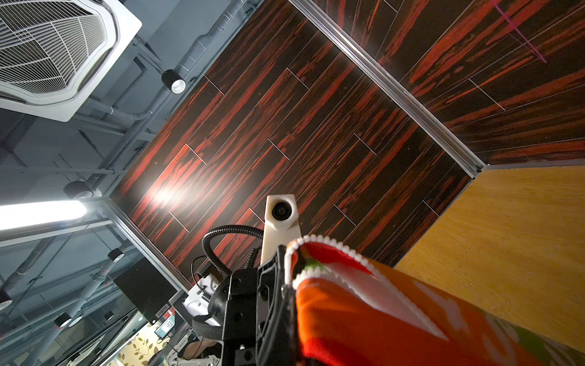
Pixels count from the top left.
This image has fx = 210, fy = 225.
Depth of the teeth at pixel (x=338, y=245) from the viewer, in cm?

11.1 centimetres

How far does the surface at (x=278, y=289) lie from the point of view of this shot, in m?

0.114 metres

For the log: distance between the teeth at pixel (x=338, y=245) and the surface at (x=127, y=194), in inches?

38.8 inches

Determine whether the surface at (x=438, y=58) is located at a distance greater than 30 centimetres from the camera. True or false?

True

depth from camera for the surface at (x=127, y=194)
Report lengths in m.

0.806 metres

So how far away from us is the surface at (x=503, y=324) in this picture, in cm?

10.1 centimetres

